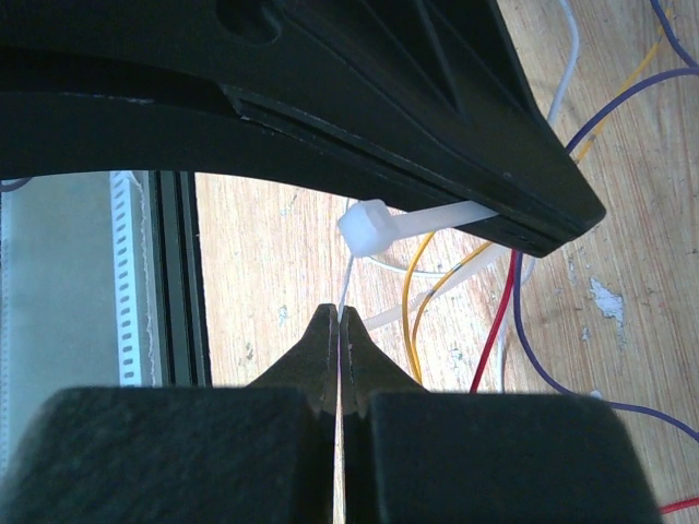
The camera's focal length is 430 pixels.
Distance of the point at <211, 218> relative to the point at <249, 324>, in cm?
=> About 8.6 cm apart.
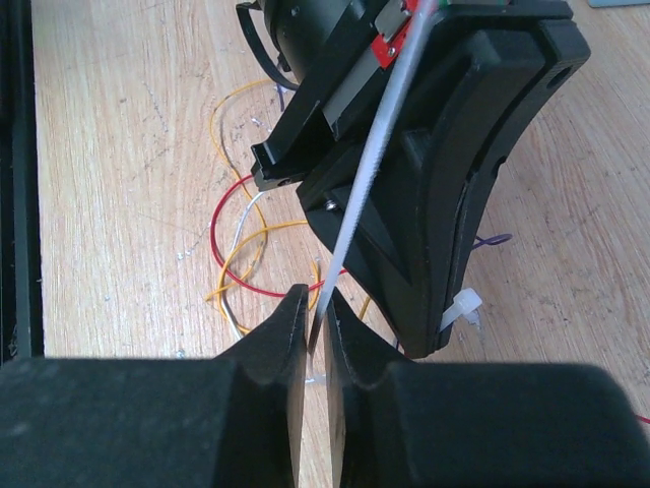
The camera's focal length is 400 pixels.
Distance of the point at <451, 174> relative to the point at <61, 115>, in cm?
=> About 30.5 cm apart.
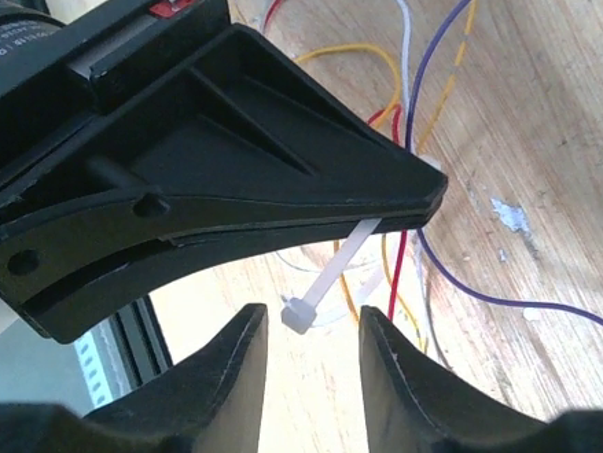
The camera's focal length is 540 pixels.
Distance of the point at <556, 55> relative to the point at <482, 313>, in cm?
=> About 9.3 cm apart.
